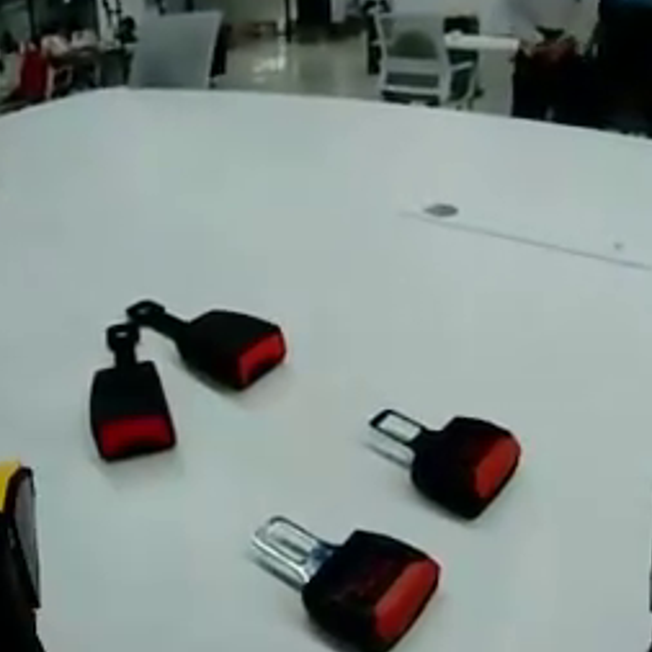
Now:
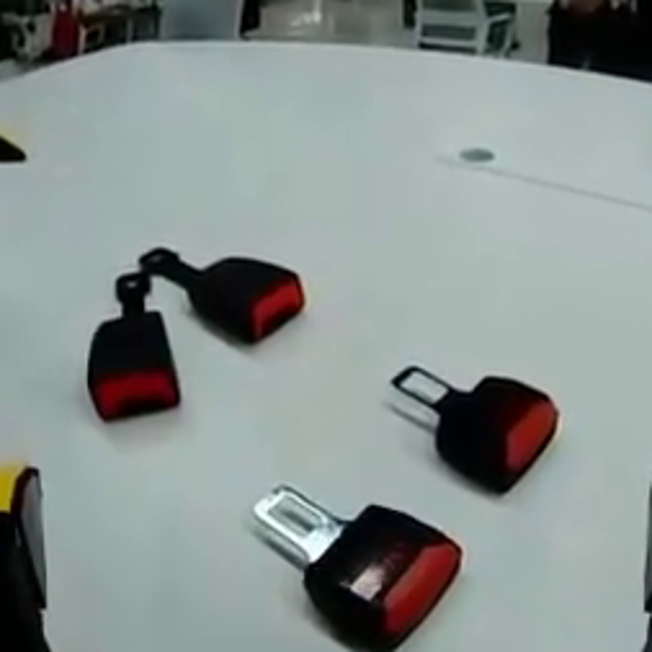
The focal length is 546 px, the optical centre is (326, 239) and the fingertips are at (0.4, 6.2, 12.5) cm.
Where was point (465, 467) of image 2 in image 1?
[438, 497]
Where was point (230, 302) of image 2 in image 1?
[217, 352]
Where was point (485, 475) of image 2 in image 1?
[457, 503]
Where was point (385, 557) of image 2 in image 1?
[373, 574]
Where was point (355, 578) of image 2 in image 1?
[347, 593]
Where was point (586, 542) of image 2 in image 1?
[552, 561]
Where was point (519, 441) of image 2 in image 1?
[486, 473]
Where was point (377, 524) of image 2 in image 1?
[364, 547]
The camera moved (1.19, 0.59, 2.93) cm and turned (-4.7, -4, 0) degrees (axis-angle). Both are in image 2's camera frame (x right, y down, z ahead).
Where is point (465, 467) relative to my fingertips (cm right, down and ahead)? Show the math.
Same point in image 1: (438, 497)
Lens distortion: too large to triangulate
Estimated depth ≈ 23.7 cm
Right of the camera ≈ 6.6 cm
Down from the camera ≈ 10.9 cm
Offset = (right, down, depth) - fingertips = (6.6, 10.9, 23.7) - (0.4, 6.2, 12.5) = (6.2, 4.7, 11.2) cm
Would the fingertips close on that exact spot? no
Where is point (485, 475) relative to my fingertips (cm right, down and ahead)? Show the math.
Same point in image 1: (457, 503)
Lens distortion: too large to triangulate
Estimated depth ≈ 22.9 cm
Right of the camera ≈ 7.4 cm
Down from the camera ≈ 11.0 cm
Offset = (right, down, depth) - fingertips = (7.4, 11.0, 22.9) - (0.4, 6.2, 12.5) = (7.0, 4.8, 10.4) cm
Would the fingertips close on that exact spot? no
